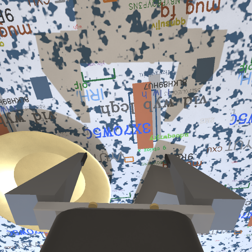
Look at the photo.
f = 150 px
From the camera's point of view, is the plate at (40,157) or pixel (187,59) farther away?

the plate at (40,157)

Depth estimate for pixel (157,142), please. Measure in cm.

around 18.2 cm

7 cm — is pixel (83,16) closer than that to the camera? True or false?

false

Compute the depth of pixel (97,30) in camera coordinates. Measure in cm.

around 13.5 cm

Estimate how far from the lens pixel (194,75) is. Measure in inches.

around 6.0 in

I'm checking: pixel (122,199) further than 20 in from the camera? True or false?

false

